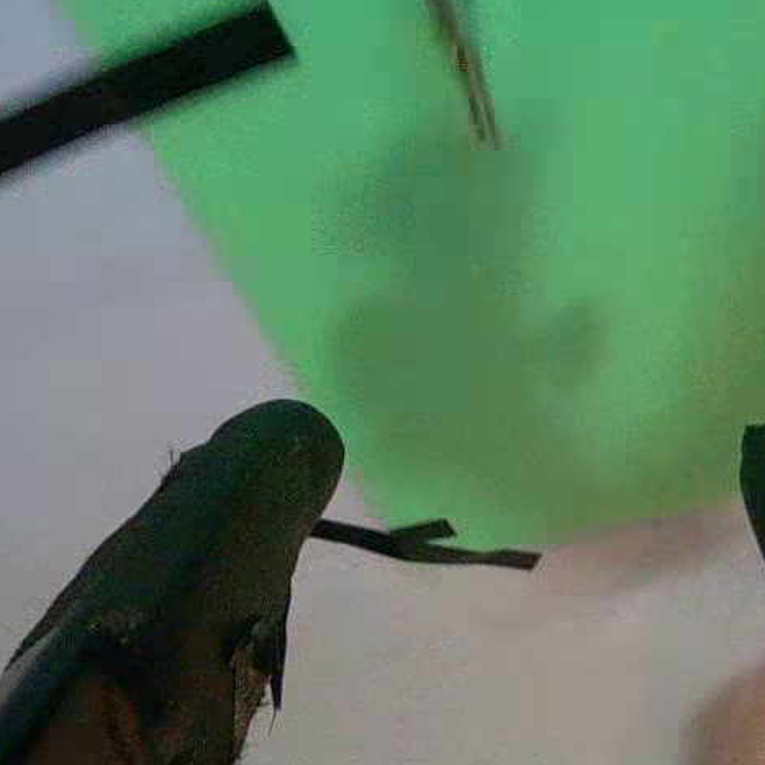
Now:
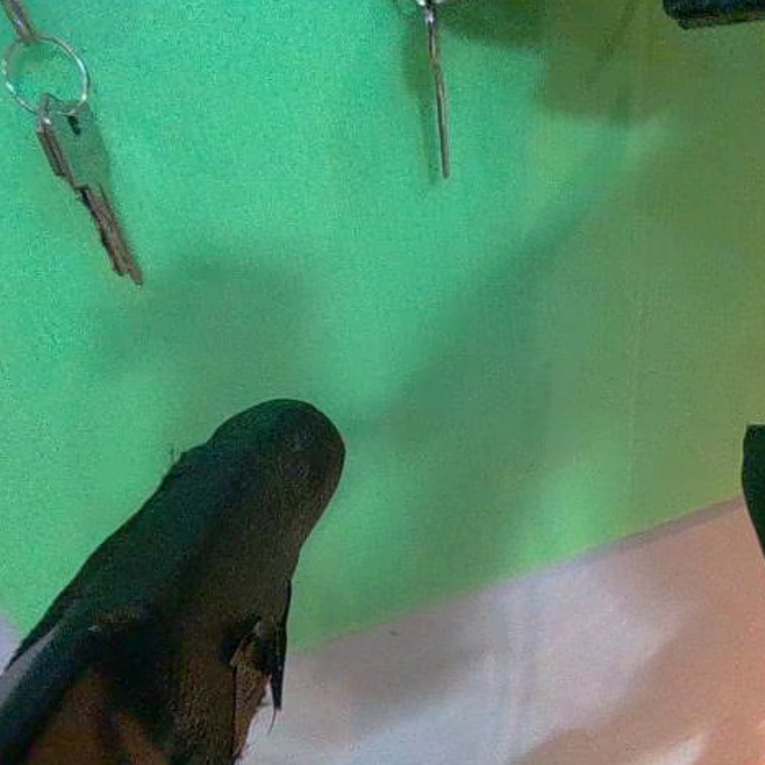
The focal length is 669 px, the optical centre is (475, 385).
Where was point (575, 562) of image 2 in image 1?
out of view
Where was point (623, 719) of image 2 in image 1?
out of view
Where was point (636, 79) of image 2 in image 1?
out of view
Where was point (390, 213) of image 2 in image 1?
[730, 78]
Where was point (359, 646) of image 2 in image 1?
[632, 544]
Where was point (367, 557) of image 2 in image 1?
[652, 461]
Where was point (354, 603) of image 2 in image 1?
[633, 504]
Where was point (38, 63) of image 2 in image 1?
out of view
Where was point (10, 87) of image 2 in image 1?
out of view
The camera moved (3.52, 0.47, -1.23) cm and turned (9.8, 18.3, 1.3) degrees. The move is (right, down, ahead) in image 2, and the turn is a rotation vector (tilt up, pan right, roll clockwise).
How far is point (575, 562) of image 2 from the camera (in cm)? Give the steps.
Same point in image 1: out of view, so can't triangulate
Depth ≈ 38.7 cm
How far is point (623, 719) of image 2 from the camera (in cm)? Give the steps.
Same point in image 1: out of view, so can't triangulate
Depth ≈ 53.5 cm
